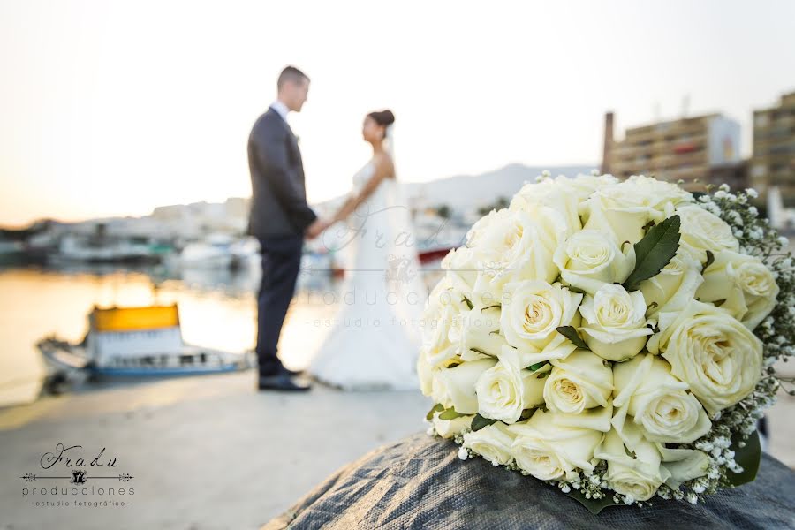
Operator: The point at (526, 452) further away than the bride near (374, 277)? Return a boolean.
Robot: False
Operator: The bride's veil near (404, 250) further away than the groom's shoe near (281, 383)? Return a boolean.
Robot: True
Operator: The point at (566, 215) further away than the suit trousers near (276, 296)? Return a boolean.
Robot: False
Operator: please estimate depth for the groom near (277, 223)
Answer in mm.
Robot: 3053 mm
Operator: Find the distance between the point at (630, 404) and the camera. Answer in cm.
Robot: 113.1 cm
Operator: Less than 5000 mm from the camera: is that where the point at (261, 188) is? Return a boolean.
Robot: True
